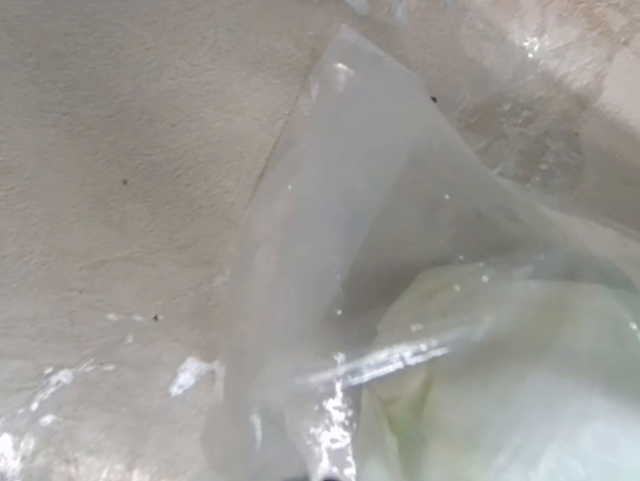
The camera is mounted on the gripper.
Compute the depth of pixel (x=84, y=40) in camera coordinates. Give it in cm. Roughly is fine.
Depth: 14 cm.
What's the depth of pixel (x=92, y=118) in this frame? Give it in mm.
Estimated at 142 mm.
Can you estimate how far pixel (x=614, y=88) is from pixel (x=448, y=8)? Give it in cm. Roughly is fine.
Around 6 cm.
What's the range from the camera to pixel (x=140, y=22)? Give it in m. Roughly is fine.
Looks like 0.14 m.
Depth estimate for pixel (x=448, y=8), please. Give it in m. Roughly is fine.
It's 0.17 m away.
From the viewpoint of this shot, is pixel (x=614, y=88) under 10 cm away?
No
